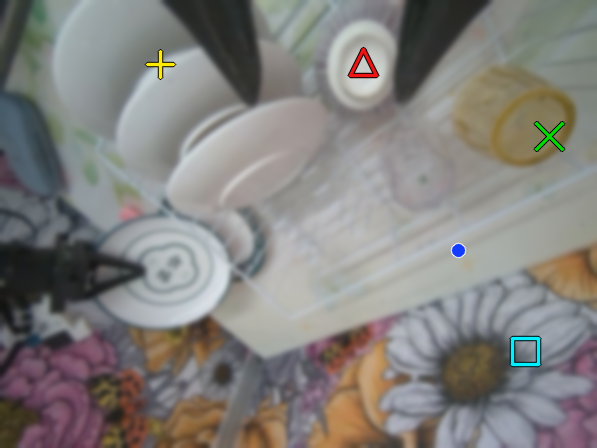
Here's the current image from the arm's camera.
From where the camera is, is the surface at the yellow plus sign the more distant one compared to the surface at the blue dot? no
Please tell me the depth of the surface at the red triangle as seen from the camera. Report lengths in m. approximately 0.237 m
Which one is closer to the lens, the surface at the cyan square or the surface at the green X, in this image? the surface at the green X
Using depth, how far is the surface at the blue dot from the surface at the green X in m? approximately 0.238 m
